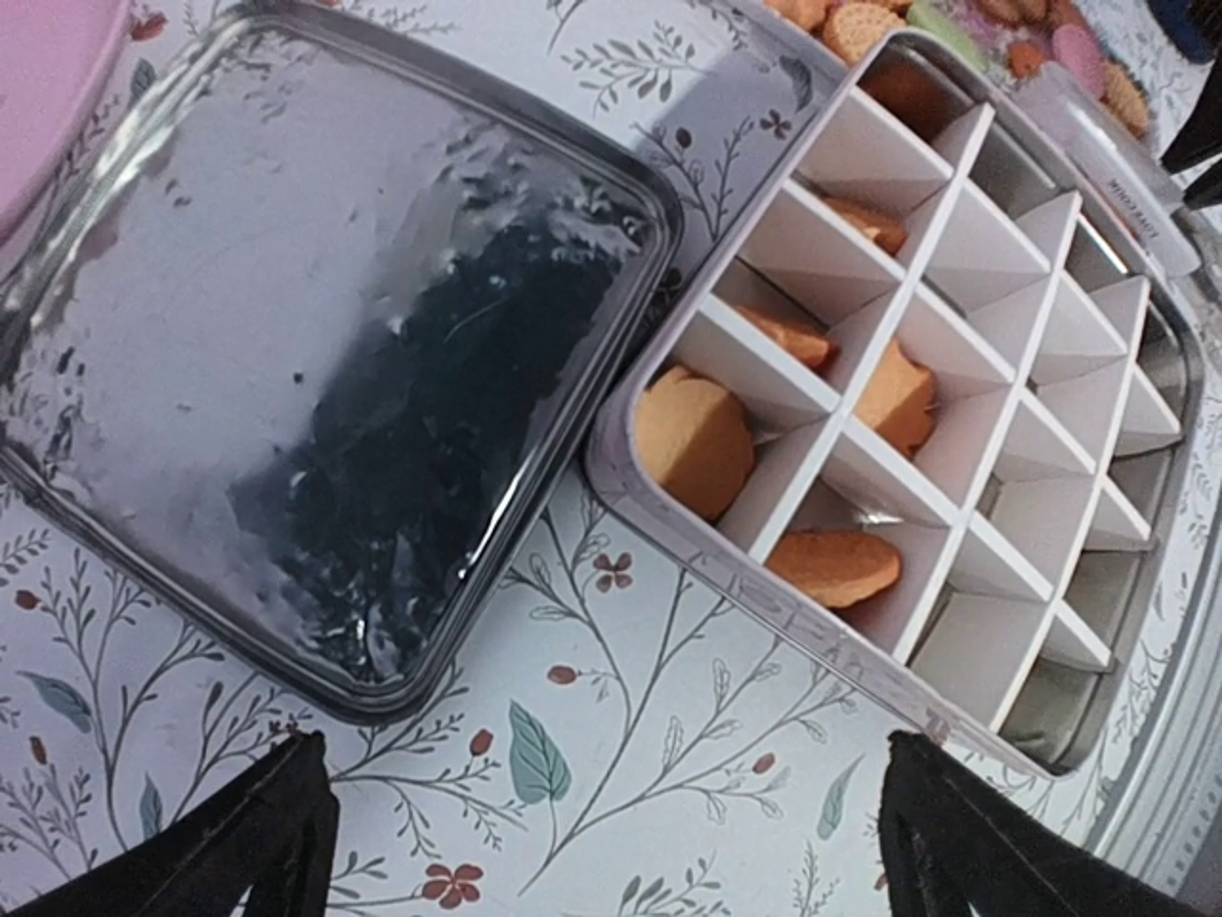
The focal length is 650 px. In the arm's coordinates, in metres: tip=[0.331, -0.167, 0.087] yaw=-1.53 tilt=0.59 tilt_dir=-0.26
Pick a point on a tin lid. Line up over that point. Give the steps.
Tin lid: at (316, 333)
Where the gripper would land: (549, 668)
Gap right in the image ~ -0.068 m
Gap up in the image ~ 0.094 m
Image right, in the arm's axes = (cos(yaw), sin(yaw)) = (cos(-1.53), sin(-1.53)) = (0.041, -0.999)
Image up, in the arm's axes = (-sin(yaw), cos(yaw)) = (0.999, 0.041)
Move = gap right * image right + gap up * image up = -0.068 * (0.041, -0.999) + 0.094 * (0.999, 0.041) = (0.091, 0.072) m
New position = tip + move = (0.331, -0.167) + (0.091, 0.072) = (0.422, -0.095) m
Length of the move = sqrt(0.091**2 + 0.072**2) = 0.116 m
Already lined up (within 0.02 m)? 0.116 >= 0.02, so no
